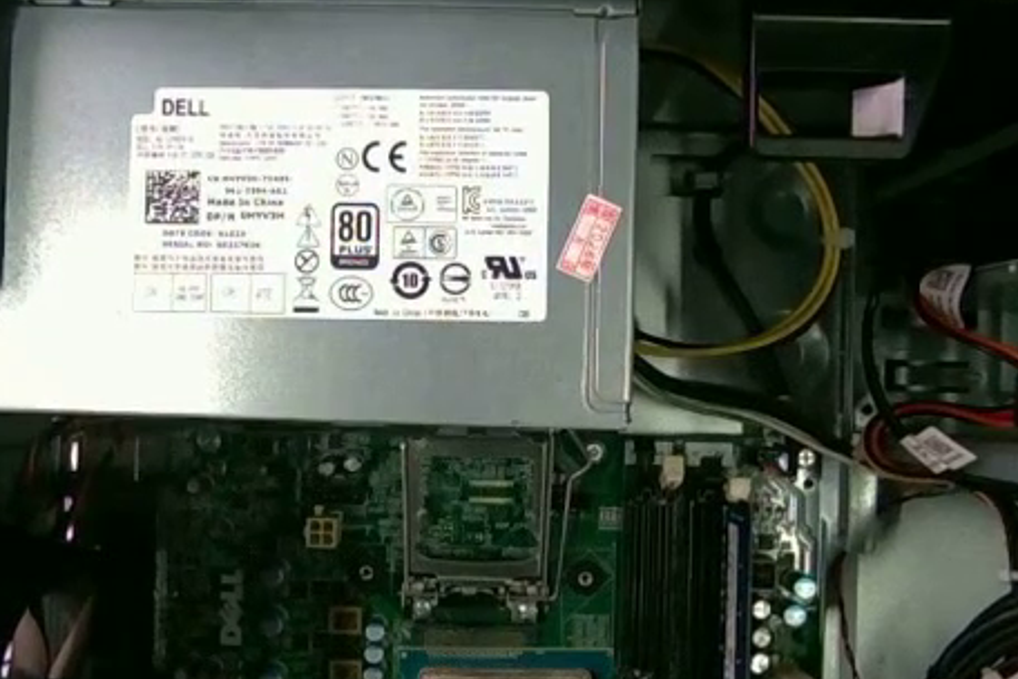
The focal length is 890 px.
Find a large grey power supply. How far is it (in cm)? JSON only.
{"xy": [280, 208], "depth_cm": 16.3}
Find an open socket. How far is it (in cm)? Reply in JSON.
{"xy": [478, 505], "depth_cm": 30.3}
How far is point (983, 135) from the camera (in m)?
0.244
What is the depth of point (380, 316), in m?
0.162
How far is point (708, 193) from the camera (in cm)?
31.2
